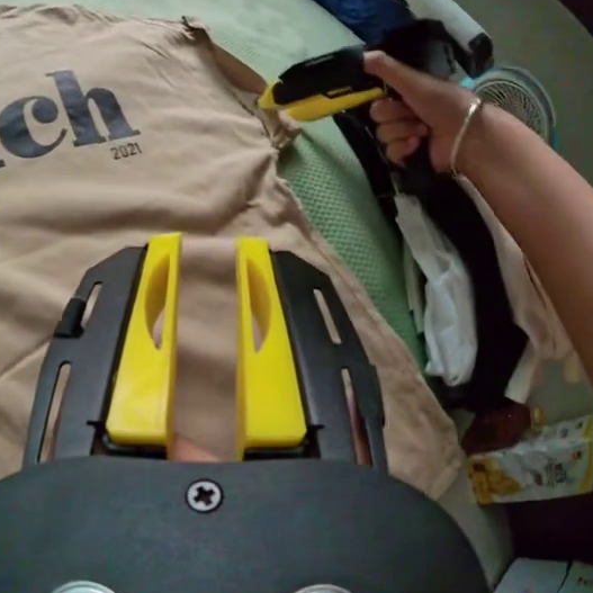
Along the camera's viewing axis, the spot at (407, 328) is 307 millimetres out.
The depth of the spot at (113, 200) is 167 millimetres.
Checking the spot at (493, 277) against the spot at (36, 132), the farther from the camera turns out to be the spot at (493, 277).
Of the spot at (79, 513) and the spot at (200, 242), the more distant from the viewpoint is the spot at (200, 242).
The estimated depth of the spot at (56, 36) from the camera is 168 millimetres.
